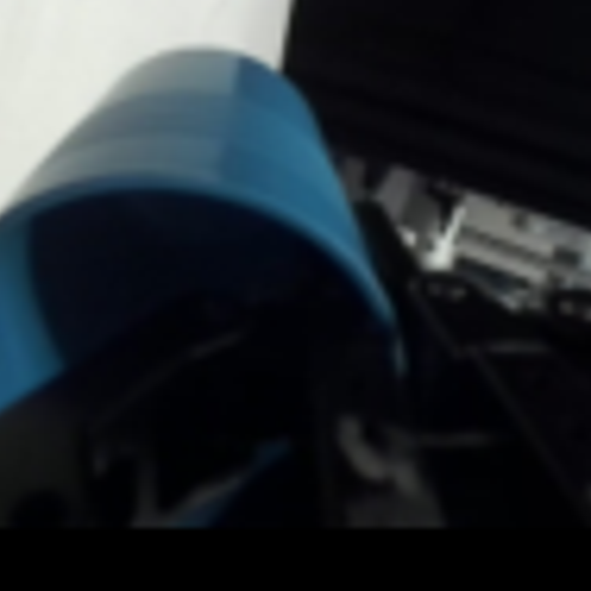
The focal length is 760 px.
depth reading for the point at (518, 47): 100 centimeters
the point at (66, 66) vs the point at (84, 411) farther: the point at (66, 66)
sensor-to-point at (28, 311) distance: 15 centimeters
the point at (348, 116) z-depth: 102 centimeters
camera-to-point at (355, 405) distance: 9 centimeters
distance camera to the point at (91, 405): 10 centimeters
the point at (91, 405)–the point at (348, 116) distance: 97 centimeters
measured distance the point at (355, 405) to the point at (84, 411): 3 centimeters
